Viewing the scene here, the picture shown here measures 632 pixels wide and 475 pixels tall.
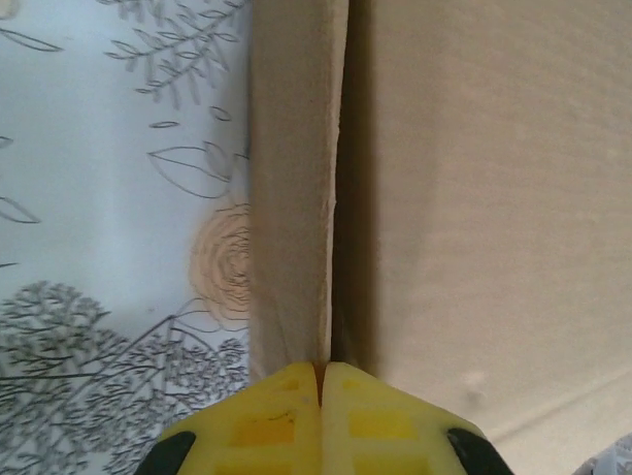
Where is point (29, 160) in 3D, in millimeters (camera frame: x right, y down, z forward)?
(-65, -17, 90)

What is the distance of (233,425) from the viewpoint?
0.068 meters

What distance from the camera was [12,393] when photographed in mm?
89

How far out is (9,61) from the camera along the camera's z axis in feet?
0.284

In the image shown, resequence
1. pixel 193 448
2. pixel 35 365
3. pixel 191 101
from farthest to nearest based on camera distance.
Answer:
pixel 191 101 → pixel 35 365 → pixel 193 448

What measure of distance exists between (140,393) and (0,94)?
0.080 m

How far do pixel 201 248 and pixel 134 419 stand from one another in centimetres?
5.0

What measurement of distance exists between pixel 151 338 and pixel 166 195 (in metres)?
0.040

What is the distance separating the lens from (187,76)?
0.380 ft

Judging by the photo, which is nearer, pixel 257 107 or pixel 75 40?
pixel 75 40

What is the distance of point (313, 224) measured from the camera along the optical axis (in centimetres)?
9.7

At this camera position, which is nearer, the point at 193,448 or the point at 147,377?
the point at 193,448

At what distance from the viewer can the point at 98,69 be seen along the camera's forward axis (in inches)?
3.90

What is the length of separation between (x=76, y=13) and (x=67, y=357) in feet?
0.272

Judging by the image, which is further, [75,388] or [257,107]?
[257,107]

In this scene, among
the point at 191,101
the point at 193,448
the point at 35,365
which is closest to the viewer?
the point at 193,448

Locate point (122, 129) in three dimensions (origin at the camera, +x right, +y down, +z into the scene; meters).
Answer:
(-0.050, -0.028, 0.104)

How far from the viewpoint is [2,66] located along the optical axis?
86 millimetres

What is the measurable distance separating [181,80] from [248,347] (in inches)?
3.37

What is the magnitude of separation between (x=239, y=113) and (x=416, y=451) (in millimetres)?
108

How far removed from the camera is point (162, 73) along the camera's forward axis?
0.363ft

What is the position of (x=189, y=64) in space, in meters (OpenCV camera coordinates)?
(-0.037, -0.050, 0.116)

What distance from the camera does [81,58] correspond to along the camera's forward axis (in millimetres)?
97
